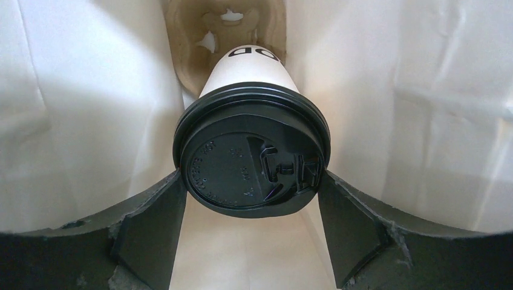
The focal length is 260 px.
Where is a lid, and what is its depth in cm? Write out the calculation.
Pixel: (251, 147)
Endpoints: (173, 150), (329, 150)
Size in pixels = 329 - 173 = 156 px
True size: about 8.1 cm
Distance from the camera = focal length * true size / size in pixels = 260 * 8.1 / 156 = 13.5 cm
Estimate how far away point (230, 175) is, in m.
0.134
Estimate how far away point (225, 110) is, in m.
0.121
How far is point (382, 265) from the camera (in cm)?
7.4
